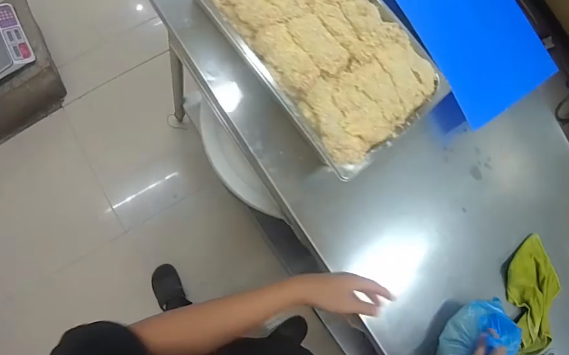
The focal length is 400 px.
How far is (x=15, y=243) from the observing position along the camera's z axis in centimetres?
141.6

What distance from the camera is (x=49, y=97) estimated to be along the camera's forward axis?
1.439m

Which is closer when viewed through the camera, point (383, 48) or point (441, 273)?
point (383, 48)

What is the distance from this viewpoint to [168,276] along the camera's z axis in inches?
57.45

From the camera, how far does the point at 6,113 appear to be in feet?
4.190

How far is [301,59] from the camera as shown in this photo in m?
0.651

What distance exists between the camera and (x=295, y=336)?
1.489m

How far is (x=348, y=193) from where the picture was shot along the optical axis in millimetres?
773

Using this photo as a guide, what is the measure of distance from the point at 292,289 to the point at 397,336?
0.377 metres

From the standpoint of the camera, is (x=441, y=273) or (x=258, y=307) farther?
(x=441, y=273)

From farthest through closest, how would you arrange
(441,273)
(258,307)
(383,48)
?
(441,273), (383,48), (258,307)

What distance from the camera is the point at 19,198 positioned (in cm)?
143.6

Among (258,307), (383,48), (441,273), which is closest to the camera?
(258,307)

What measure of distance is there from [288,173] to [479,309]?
1.593 ft

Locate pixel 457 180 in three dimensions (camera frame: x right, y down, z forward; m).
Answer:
(0.393, 0.015, 0.841)

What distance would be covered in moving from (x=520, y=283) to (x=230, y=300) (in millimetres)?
725

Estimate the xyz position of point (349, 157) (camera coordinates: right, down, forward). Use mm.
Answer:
(108, -33, 656)

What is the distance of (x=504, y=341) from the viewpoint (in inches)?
25.95

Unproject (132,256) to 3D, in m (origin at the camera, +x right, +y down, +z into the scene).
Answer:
(-0.591, 0.325, 1.468)

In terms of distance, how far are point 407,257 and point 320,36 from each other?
0.467 meters

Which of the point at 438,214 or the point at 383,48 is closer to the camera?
the point at 383,48

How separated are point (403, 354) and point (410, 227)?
0.269 meters

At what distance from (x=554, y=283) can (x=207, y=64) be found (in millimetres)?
1010
